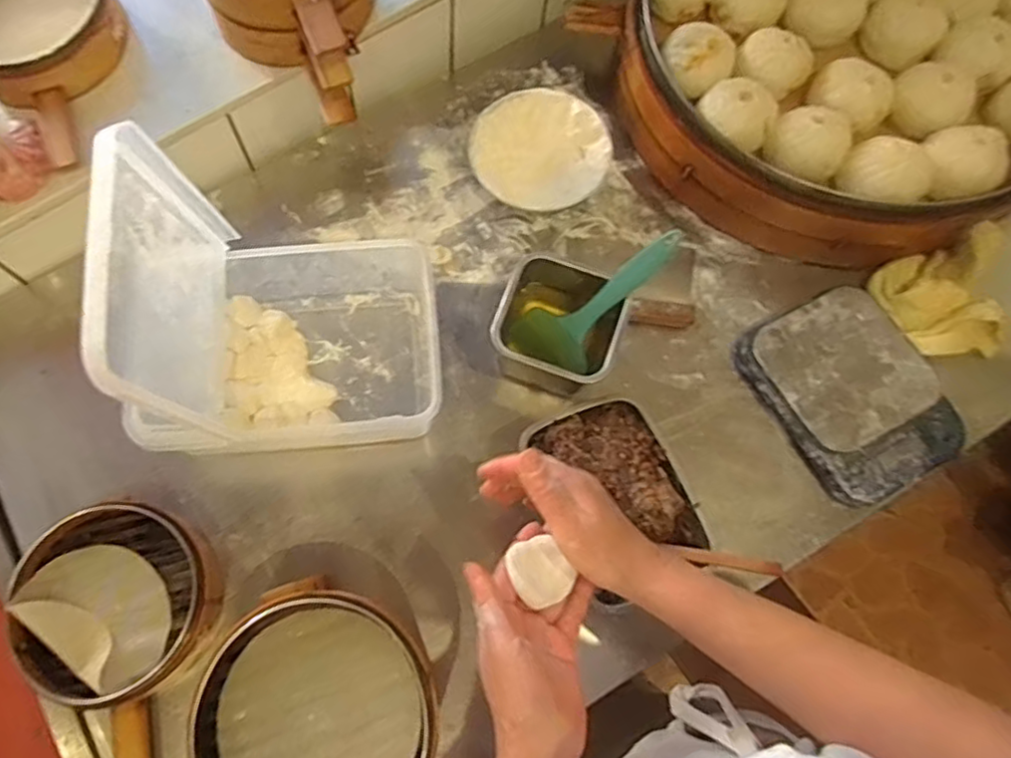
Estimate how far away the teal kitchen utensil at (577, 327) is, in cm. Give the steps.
Opposite edges: (678, 230), (571, 373)
Actual span: about 17.6 cm
Span in pixels = sqrt((678 - 571)^2 + (373 - 230)^2) = 179 px
Focal length: about 650 px
Distance from the camera = focal length * actual span / span in pixels = 650 * 17.6 / 179 = 63.9 cm
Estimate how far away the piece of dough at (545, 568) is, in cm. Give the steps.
Opposite edges: (516, 541), (561, 603)
Actual span: about 5.6 cm
Span in pixels = sqrt((561 - 516)^2 + (603 - 541)^2) = 77 px
Distance from the camera = focal length * actual span / span in pixels = 650 * 5.6 / 77 = 47.3 cm
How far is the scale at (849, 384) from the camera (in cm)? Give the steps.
Opposite edges: (789, 310), (917, 482)
Actual span: about 22.3 cm
Span in pixels = sqrt((917 - 789)^2 + (482 - 310)^2) = 214 px
Distance from the camera = focal length * actual span / span in pixels = 650 * 22.3 / 214 = 67.7 cm
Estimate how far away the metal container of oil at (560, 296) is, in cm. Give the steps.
Opposite edges: (578, 265), (534, 388)
Actual span: about 13.5 cm
Span in pixels = sqrt((578 - 534)^2 + (388 - 265)^2) = 131 px
Distance from the camera = focal length * actual span / span in pixels = 650 * 13.5 / 131 = 67.0 cm
